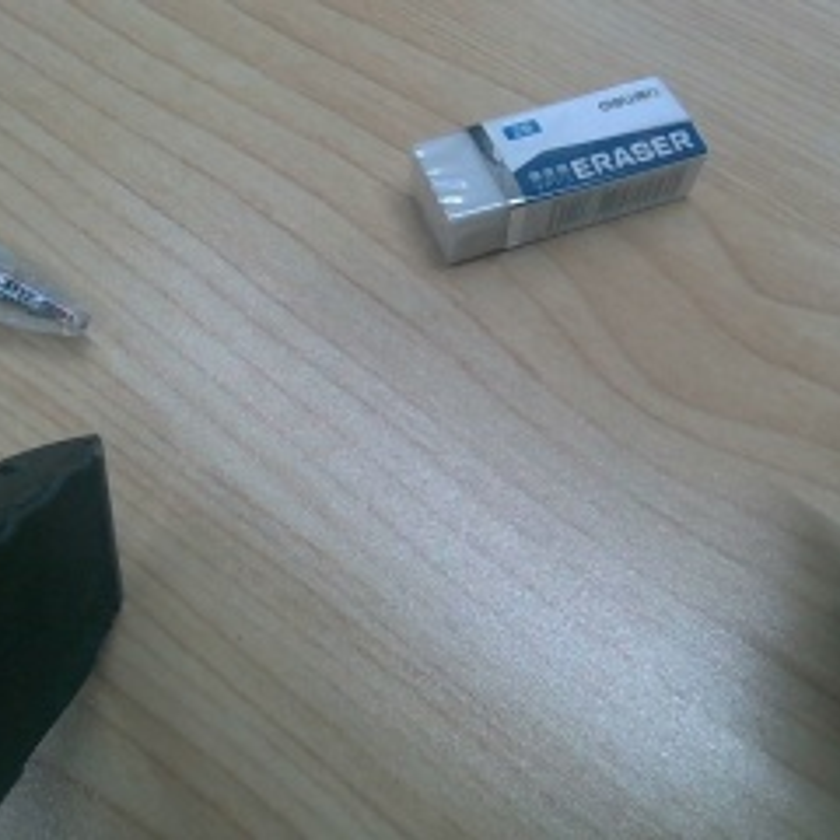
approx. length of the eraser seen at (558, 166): 0.044 m
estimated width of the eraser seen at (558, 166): 0.019 m
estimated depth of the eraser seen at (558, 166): 0.115 m
